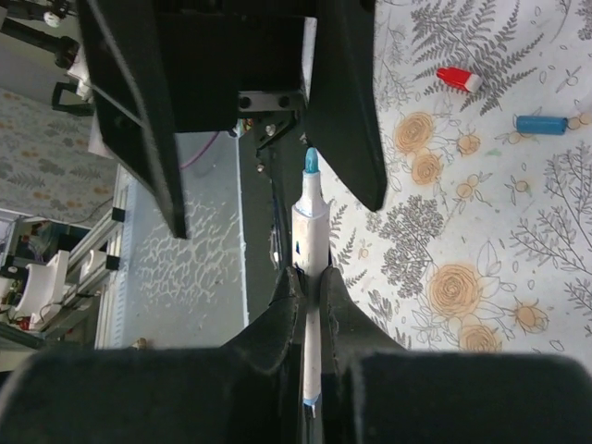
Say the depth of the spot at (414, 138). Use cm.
35.1
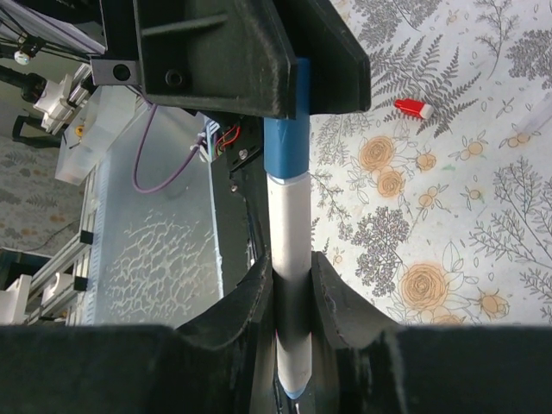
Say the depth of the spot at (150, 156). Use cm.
75.5
